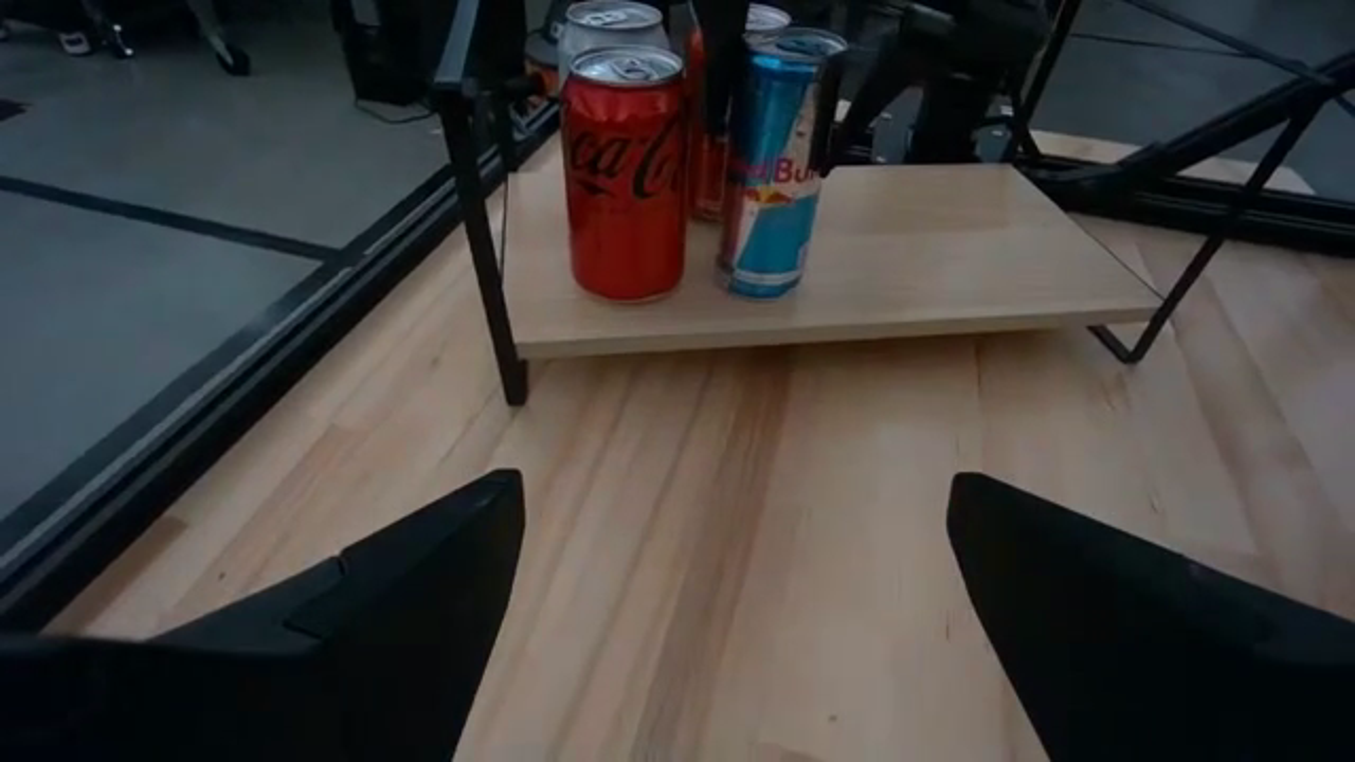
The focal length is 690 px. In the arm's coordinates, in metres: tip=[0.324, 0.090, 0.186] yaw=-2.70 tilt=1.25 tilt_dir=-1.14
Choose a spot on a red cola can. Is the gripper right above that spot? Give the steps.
Red cola can: pixel (623, 123)
Going straight down, the gripper lands: below the image
Gap right in the image ≈ -0.038 m
Gap up in the image ≈ 0.247 m
Image right, in the arm's axes = (cos(yaw), sin(yaw)) = (cos(-2.70), sin(-2.70)) = (-0.904, -0.427)
Image up, in the arm's axes = (-sin(yaw), cos(yaw)) = (0.427, -0.904)
Move = gap right · image right + gap up · image up = -0.038 · (-0.904, -0.427) + 0.247 · (0.427, -0.904) = (0.140, -0.207) m
Target = tip + move = (0.324, 0.090) + (0.140, -0.207) = (0.464, -0.117) m
Length of the move = √(0.140² + (-0.207)²) = 0.250 m
Lined up (within 0.02 m)? 0.250 ≥ 0.02, so no
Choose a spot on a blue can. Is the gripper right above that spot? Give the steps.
Blue can: pixel (784, 119)
Going straight down, the gripper lands: below the image
Gap right in the image ≈ 0.040 m
Gap up in the image ≈ 0.279 m
Image right, in the arm's axes = (cos(yaw), sin(yaw)) = (cos(-2.70), sin(-2.70)) = (-0.904, -0.427)
Image up, in the arm's axes = (-sin(yaw), cos(yaw)) = (0.427, -0.904)
Move = gap right · image right + gap up · image up = 0.040 · (-0.904, -0.427) + 0.279 · (0.427, -0.904) = (0.083, -0.269) m
Target = tip + move = (0.324, 0.090) + (0.083, -0.269) = (0.407, -0.179) m
Length of the move = √(0.083² + (-0.269)²) = 0.282 m
Lined up (within 0.02 m)? 0.282 ≥ 0.02, so no
